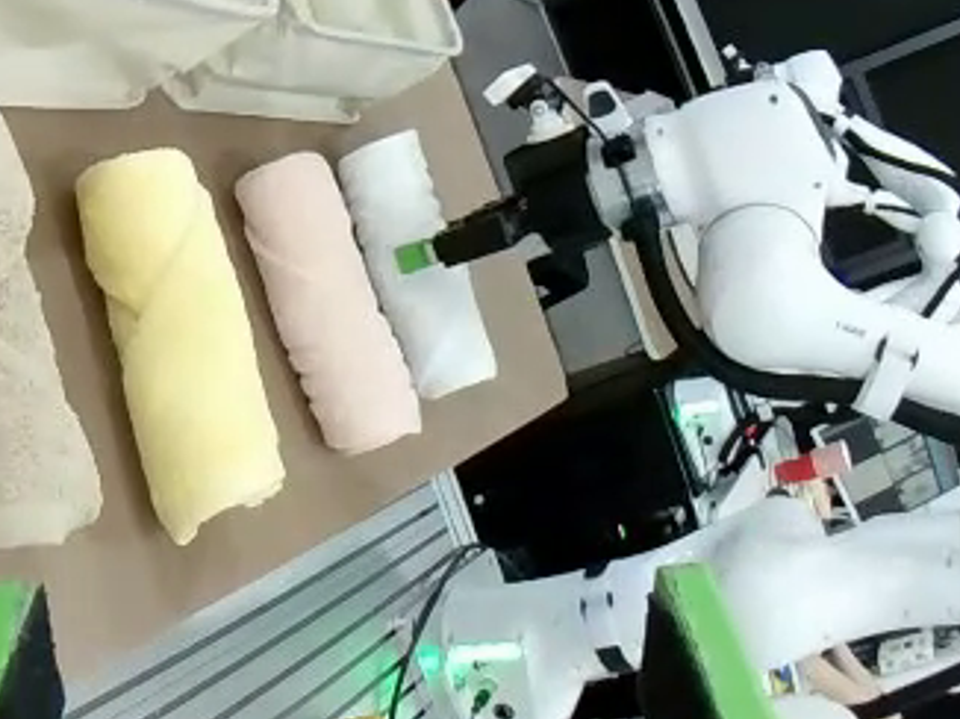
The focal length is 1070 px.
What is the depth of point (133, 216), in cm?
58.7
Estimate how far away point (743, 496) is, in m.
2.178
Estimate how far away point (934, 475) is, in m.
2.676
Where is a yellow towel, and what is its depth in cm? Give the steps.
Pixel: (151, 234)
Endpoints: (131, 153), (227, 509)
Apparent size = √((227 − 131)² + (509 − 153)²) = 369 px
True size ≈ 20.5 cm
Distance from the camera = focal length × true size ÷ apparent size = 1070 × 20.5 ÷ 369 = 59.4 cm
